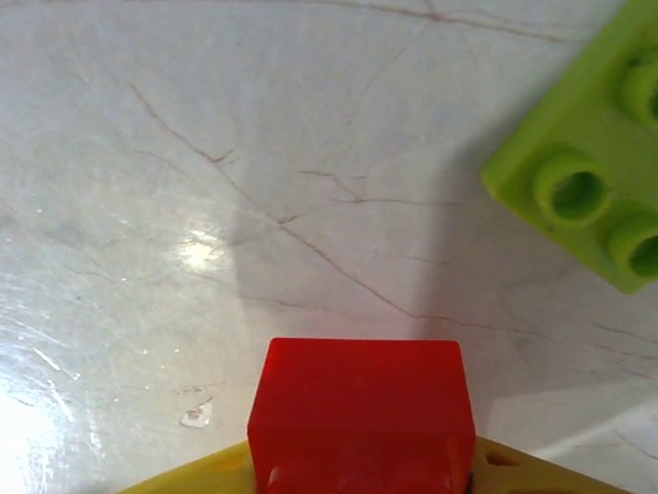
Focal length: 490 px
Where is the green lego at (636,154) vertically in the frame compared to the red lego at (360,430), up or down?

Up.

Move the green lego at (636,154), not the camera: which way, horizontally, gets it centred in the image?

Left.

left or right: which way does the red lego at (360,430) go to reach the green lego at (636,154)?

Right.

